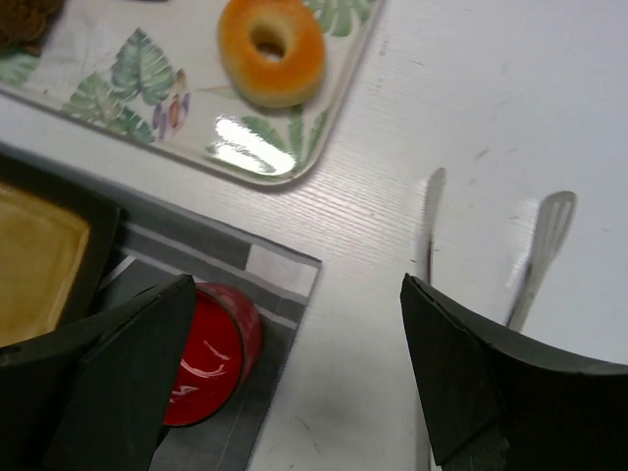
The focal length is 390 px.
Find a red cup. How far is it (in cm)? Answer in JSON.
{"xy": [221, 353], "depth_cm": 28.1}
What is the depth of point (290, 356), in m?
0.32
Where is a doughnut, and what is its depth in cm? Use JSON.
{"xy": [285, 25], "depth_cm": 29.5}
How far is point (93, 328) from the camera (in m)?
0.09
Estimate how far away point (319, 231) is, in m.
0.33
